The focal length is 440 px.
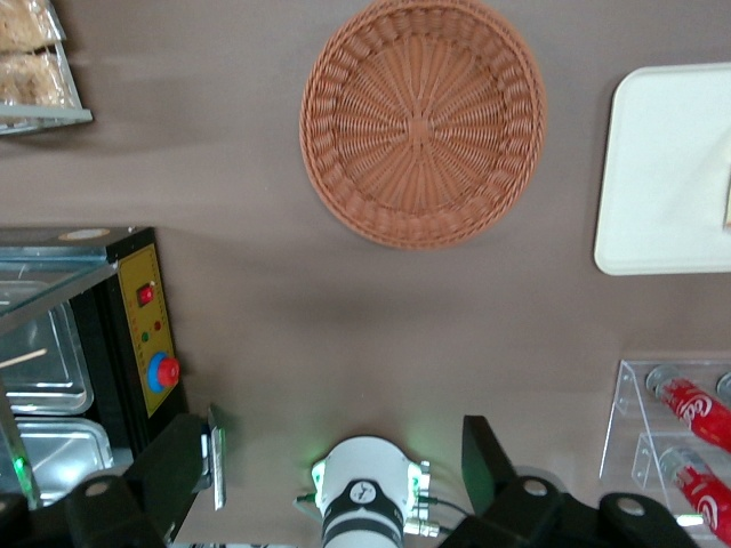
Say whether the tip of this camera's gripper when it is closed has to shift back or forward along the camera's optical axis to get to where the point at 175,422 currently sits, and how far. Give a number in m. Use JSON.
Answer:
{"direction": "back", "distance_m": 0.025}

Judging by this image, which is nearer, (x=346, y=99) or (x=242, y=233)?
(x=346, y=99)

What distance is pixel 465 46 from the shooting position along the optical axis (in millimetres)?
530

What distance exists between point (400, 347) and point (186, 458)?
1.846 feet

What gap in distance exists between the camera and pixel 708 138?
0.565 metres

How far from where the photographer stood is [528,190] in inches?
23.55

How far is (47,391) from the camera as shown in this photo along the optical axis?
0.608m

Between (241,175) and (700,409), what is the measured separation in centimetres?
70.0

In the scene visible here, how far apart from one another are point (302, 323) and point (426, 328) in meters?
0.190

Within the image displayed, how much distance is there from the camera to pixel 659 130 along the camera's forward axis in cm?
56.4

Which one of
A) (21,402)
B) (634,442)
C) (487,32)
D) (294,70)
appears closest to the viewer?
(487,32)

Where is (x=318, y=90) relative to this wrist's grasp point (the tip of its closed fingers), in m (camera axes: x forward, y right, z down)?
(0.365, -0.048, -0.279)

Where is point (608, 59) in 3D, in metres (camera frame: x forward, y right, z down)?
(0.542, 0.295, -0.271)

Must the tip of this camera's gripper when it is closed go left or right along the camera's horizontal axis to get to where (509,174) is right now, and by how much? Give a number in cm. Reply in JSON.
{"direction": "right", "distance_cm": 19.1}

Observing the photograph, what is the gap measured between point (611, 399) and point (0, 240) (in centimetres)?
90.6

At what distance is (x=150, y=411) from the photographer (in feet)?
2.012

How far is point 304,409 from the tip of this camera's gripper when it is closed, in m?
0.599

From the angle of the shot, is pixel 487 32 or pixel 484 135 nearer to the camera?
pixel 487 32

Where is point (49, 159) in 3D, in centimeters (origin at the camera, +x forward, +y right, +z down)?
(61.3, -44.4, -16.8)

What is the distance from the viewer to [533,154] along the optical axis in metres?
0.532

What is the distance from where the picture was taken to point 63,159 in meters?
0.612

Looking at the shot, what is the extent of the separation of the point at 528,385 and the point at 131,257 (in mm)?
607

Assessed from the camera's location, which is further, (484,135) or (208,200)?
(208,200)

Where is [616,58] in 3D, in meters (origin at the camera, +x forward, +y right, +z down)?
(0.541, 0.305, -0.272)

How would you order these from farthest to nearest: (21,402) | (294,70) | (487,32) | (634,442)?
(634,442) → (21,402) → (294,70) → (487,32)

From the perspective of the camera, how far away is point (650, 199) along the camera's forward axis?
23.33 inches

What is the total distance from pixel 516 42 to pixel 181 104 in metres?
0.424
